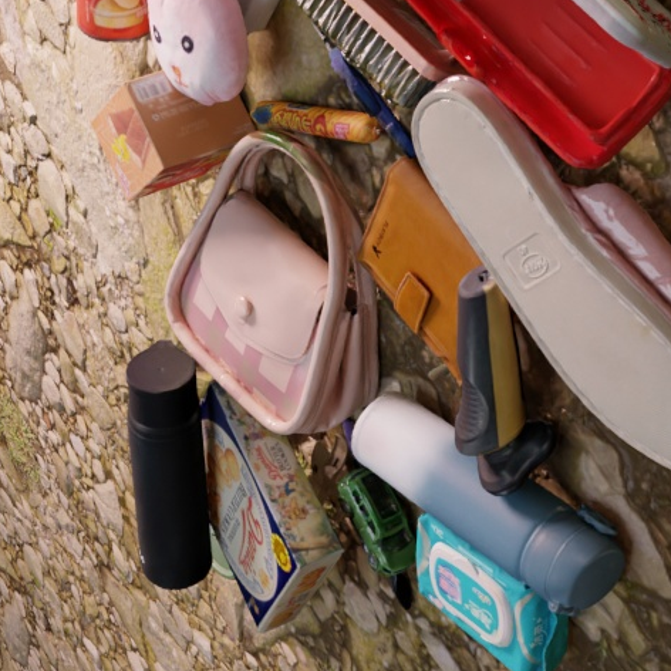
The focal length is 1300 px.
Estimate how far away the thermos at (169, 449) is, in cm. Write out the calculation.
Edge pixels: (158, 341), (181, 589)
Real size across the line of sight ≈ 22.3 cm
Size in pixels = √((181 - 158)² + (589 - 341)²) = 249 px
Distance from the camera = focal length × real size / size in pixels = 1300 × 22.3 / 249 = 116.4 cm
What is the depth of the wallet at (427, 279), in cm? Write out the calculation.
Edge pixels: (399, 158), (456, 374)
Real size across the line of sight ≈ 15.4 cm
Size in pixels = √((456 - 399)² + (374 - 158)²) = 223 px
Distance from the camera = focal length × real size / size in pixels = 1300 × 15.4 / 223 = 89.8 cm
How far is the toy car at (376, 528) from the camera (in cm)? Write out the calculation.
Edge pixels: (356, 467), (404, 571)
Real size across the line of sight ≈ 9.4 cm
Size in pixels = √((404 - 356)² + (571 - 467)²) = 115 px
Distance from the camera = focal length × real size / size in pixels = 1300 × 9.4 / 115 = 106.3 cm
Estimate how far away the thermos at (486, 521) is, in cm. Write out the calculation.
Edge pixels: (364, 408), (609, 591)
Real size across the line of sight ≈ 21.5 cm
Size in pixels = √((609 - 364)² + (591 - 408)²) = 306 px
Distance from the camera = focal length × real size / size in pixels = 1300 × 21.5 / 306 = 91.3 cm
